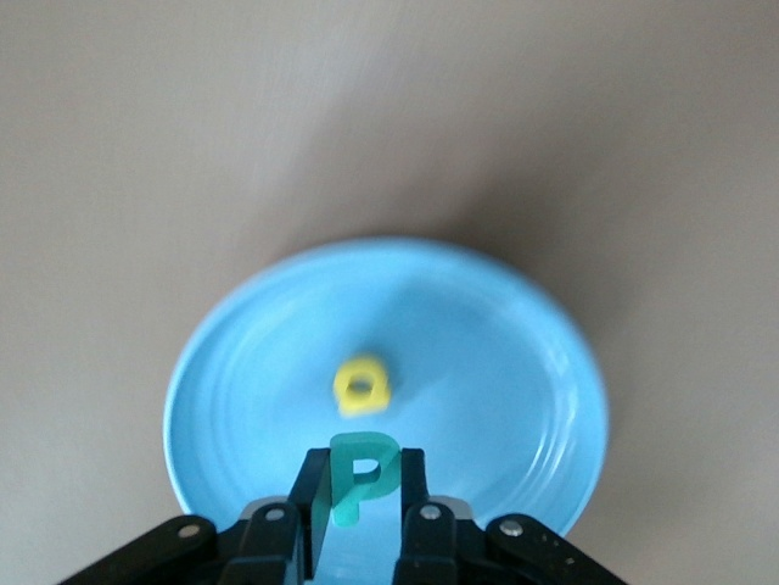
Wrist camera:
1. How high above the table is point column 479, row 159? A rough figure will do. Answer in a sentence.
It's 0 inches up.
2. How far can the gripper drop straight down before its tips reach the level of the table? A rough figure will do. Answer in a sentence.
The drop is 3 inches.
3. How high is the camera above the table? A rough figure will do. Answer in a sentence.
The camera is at 8 inches.
